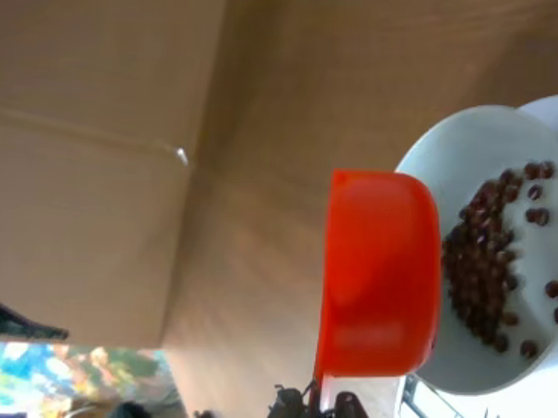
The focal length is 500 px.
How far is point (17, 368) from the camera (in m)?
2.383
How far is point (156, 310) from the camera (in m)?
1.004
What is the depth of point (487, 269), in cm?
24.2
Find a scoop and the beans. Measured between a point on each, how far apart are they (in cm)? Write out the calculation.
Scoop: at (377, 273), depth ≈ 9.8 cm
Beans: at (491, 266), depth ≈ 24.1 cm
Difference in the image plane ≈ 7.1 cm
Depth difference = 24.1 - 9.8 = 14.3 cm
Distance = √(difference in the image plane² + depth difference²) = √(7.1² + 14.3²) = 16.0 cm
